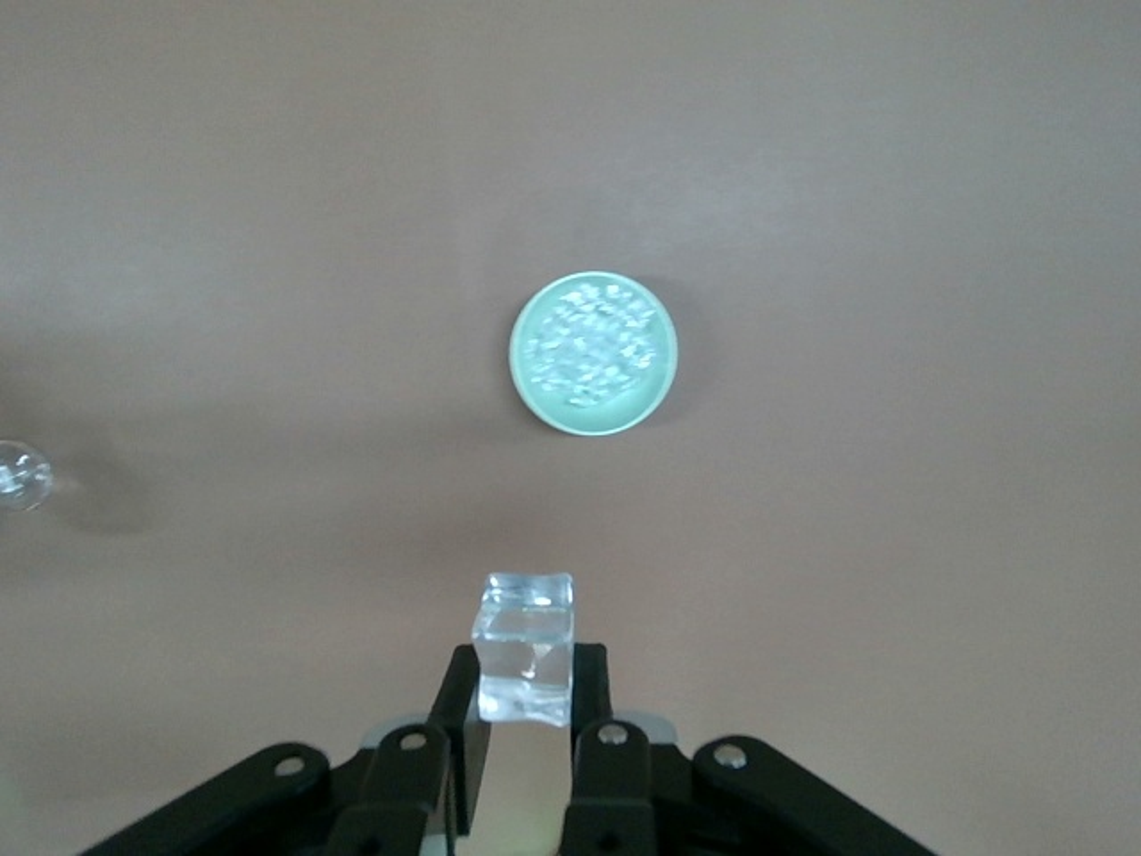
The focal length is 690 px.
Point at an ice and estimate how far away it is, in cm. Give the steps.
Position in the image: (525, 623)
Opposite edges: (476, 650), (571, 650)
Size in pixels = 571 - 476 = 95 px
True size ≈ 2.1 cm
Depth = focal length × true size / size in pixels = 690 × 2.1 / 95 = 15.3 cm
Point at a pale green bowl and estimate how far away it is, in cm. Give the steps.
Position in the image: (628, 409)
Opposite edges: (510, 353), (676, 353)
Size in pixels = 676 - 510 = 166 px
True size ≈ 13.8 cm
Depth = focal length × true size / size in pixels = 690 × 13.8 / 166 = 57.4 cm
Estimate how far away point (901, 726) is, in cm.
68.7
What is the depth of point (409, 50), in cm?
57.4
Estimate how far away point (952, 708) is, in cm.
68.3
